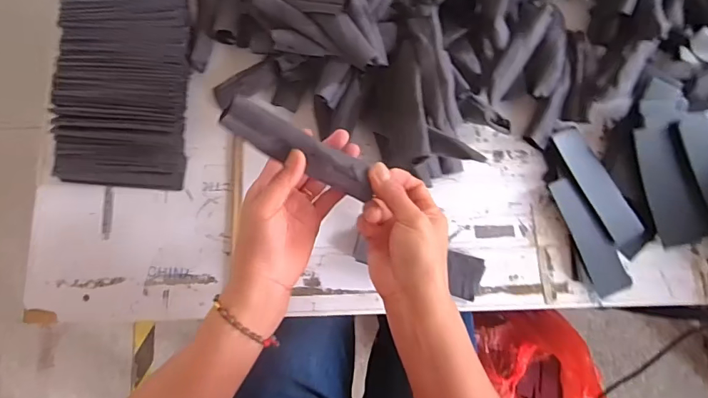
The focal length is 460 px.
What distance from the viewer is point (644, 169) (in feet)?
1.995

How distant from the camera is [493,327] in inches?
44.25

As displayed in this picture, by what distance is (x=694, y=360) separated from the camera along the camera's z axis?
1388mm

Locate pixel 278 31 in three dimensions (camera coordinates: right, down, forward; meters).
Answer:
(-0.089, -0.195, 0.530)

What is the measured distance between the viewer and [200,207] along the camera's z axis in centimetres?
56.0

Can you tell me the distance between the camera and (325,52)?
535 millimetres

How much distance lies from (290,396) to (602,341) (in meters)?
1.126

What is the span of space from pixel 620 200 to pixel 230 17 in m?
0.544

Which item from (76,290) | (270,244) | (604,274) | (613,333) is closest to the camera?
(270,244)

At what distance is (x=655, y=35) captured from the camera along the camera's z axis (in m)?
0.613

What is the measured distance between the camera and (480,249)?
592 millimetres

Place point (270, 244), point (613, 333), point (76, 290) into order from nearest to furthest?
point (270, 244) → point (76, 290) → point (613, 333)

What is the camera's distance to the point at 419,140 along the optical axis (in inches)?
20.23

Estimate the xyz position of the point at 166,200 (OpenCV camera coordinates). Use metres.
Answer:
(-0.235, 0.001, 0.557)

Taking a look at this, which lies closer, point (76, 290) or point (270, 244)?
point (270, 244)

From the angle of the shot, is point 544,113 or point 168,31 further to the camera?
point 544,113

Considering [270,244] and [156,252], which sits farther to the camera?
[156,252]

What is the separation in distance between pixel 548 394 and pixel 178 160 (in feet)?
3.374

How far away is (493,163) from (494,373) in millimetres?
682

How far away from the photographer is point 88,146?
1.782ft

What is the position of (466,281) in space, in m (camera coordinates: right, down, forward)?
(0.132, 0.098, 0.563)

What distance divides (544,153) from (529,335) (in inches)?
25.30

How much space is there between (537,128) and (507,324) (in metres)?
0.650
